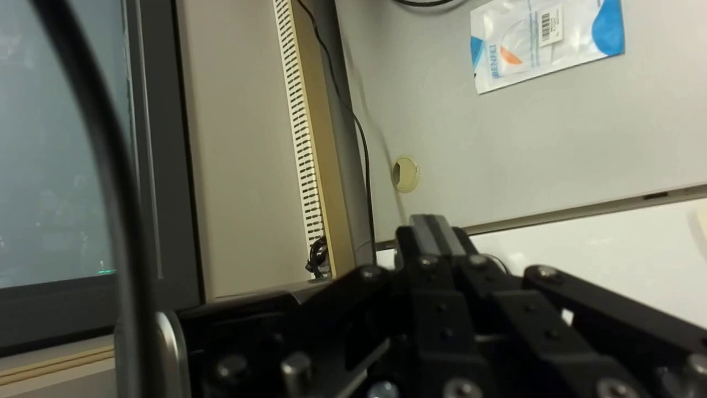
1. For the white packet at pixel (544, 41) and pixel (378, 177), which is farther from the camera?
pixel (378, 177)
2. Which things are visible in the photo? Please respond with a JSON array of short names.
["packet", "dark-framed screen", "black cables", "slotted strip", "round hole", "black gripper", "grey surface"]
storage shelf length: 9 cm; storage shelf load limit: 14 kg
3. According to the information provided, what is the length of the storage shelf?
9 cm
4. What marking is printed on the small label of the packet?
A barcode
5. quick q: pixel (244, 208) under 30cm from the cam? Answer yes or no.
no
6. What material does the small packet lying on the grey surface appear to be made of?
Thin, glossy plastic
